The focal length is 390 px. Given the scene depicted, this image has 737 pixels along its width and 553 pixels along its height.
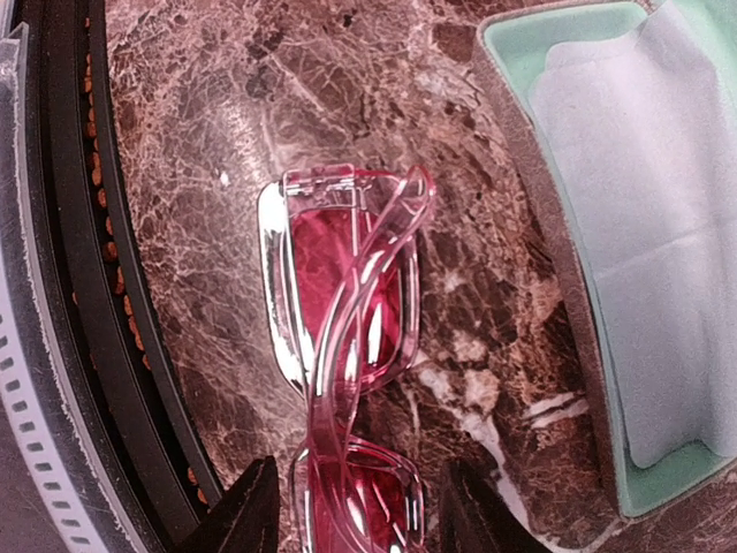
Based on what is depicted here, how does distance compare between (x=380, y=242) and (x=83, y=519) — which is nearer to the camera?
(x=380, y=242)

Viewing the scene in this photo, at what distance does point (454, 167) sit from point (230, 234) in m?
0.072

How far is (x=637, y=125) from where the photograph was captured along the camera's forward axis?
0.096 m

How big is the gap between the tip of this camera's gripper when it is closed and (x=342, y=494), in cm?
2.5

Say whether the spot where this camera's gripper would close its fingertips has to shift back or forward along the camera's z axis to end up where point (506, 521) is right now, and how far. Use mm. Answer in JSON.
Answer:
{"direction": "back", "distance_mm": 32}

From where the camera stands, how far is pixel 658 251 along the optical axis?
0.318ft

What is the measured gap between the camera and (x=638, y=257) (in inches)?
3.88

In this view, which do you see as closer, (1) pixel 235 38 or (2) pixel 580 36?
(2) pixel 580 36

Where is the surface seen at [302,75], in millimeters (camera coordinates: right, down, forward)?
(-18, -66, 116)

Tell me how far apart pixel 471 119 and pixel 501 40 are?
0.086ft

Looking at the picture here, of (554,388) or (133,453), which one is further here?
(133,453)

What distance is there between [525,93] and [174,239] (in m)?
0.123

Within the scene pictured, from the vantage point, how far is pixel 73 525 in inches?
5.44

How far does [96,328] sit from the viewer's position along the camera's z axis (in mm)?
132

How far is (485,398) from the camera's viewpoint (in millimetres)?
111

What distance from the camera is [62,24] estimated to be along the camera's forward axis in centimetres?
13.4

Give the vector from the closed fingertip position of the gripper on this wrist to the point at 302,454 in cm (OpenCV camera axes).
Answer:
(-1.9, 0.6, 2.7)

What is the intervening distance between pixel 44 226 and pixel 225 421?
0.117m

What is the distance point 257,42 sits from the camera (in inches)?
4.66

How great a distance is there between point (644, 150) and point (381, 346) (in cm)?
10.3

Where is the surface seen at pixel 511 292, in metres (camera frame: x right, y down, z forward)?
(0.045, 0.004, 0.109)

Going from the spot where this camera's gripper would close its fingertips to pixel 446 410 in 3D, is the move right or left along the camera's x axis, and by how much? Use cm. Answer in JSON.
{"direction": "right", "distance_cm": 2.6}

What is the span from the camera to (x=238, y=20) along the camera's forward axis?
119 mm

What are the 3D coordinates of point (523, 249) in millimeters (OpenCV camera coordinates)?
(48, -8, 108)

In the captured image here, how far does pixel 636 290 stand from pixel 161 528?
20.0 centimetres
